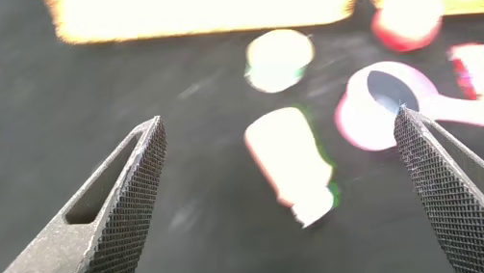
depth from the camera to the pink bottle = 30 centimeters.
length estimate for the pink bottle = 11 centimeters.
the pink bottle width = 6 centimeters.
